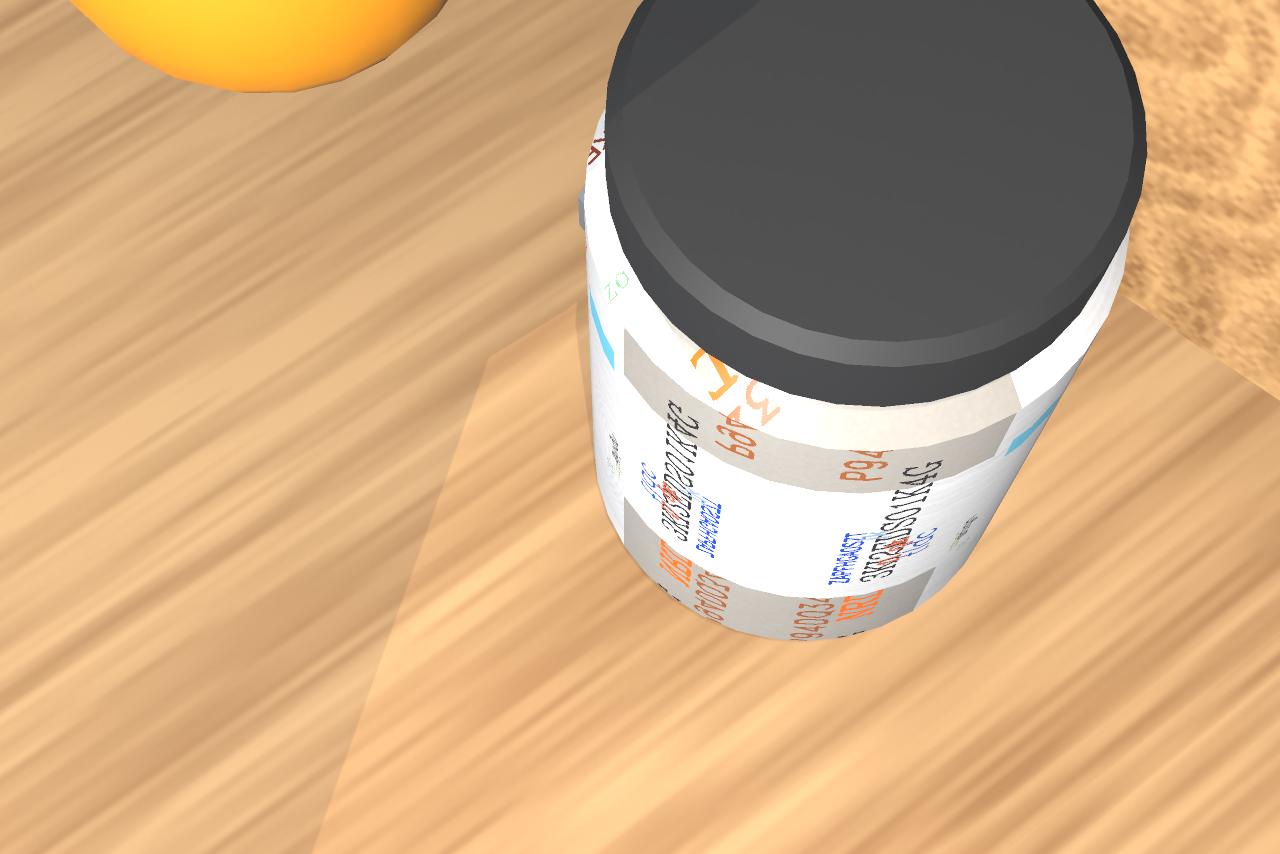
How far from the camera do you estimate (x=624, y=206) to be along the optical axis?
201 mm

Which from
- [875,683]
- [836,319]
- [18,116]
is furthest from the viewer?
[18,116]

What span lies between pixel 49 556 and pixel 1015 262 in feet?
0.564

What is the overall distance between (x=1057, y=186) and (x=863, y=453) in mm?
37

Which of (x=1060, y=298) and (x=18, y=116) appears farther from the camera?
(x=18, y=116)

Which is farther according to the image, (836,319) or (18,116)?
(18,116)

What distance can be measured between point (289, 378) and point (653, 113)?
0.124 m

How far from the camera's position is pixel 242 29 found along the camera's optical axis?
28.5 centimetres

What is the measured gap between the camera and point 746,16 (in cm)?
20.8

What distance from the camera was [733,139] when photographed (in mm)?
202

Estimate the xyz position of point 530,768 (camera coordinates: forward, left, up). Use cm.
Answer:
(28.5, 1.7, -5.2)

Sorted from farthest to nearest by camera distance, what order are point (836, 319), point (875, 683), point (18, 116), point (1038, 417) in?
point (18, 116), point (875, 683), point (1038, 417), point (836, 319)

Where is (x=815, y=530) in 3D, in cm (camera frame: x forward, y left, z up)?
(23.8, -2.2, -1.3)

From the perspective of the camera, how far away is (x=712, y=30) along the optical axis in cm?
20.8

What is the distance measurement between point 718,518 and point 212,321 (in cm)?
11.1

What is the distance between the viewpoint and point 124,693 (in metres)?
0.289

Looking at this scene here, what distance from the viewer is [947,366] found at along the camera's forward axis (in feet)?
0.644

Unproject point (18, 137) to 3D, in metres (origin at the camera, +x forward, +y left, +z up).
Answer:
(0.325, 0.109, 0.051)

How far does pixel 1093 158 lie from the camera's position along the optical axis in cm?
20.2

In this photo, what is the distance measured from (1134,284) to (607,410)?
4.23 inches

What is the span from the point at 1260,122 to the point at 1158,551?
0.245ft

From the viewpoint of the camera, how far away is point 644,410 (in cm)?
23.1

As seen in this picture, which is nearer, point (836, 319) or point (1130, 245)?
point (836, 319)
